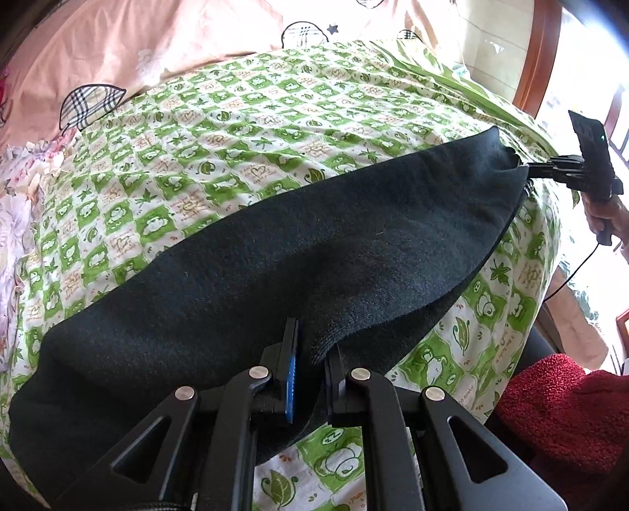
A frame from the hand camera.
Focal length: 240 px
The distance between the lens and the spot at column 329, row 87 is 36.6 cm.
The spot at column 335, row 95 is farther from the camera than the spot at column 151, row 386 by 26.1 cm.
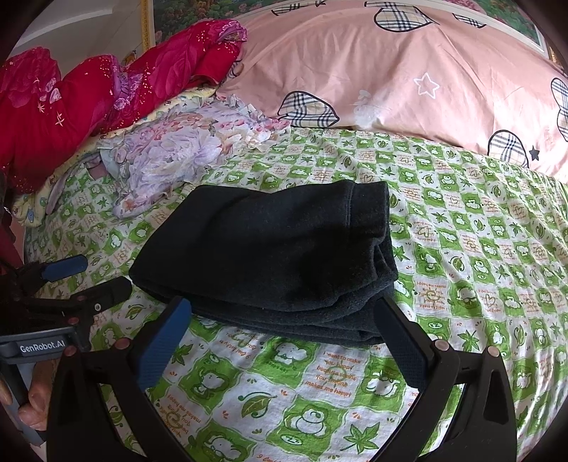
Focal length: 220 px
The distance between the lens and the spot at column 203, row 215 is 22.2 cm.
The spot at column 410, row 75 is farther from the camera than the spot at column 213, row 257 by 13.7 cm.
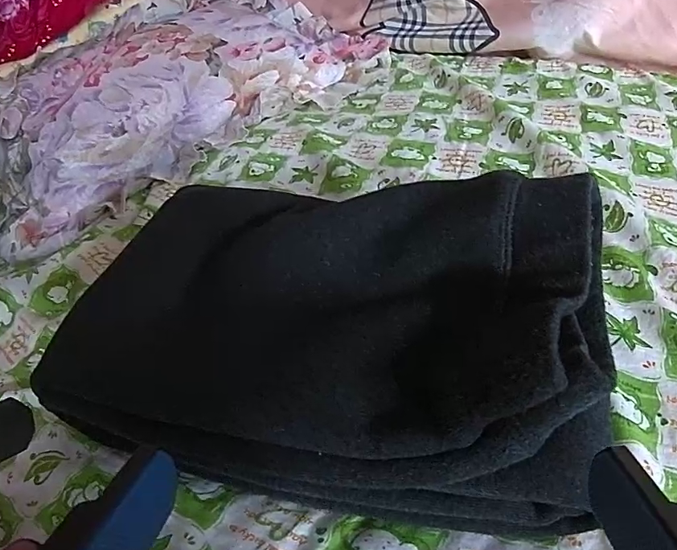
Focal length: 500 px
The distance between the lens and the spot at column 242, row 474 is 17.3 cm.
The spot at column 157, row 197 is farther from the camera than the spot at column 308, row 441 by 25.3 cm.
